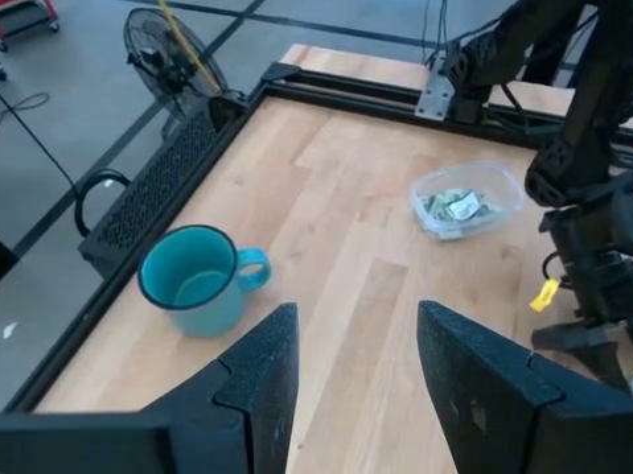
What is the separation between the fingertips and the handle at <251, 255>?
40.3cm
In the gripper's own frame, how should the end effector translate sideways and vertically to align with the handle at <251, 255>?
left 8.6cm; down 13.3cm
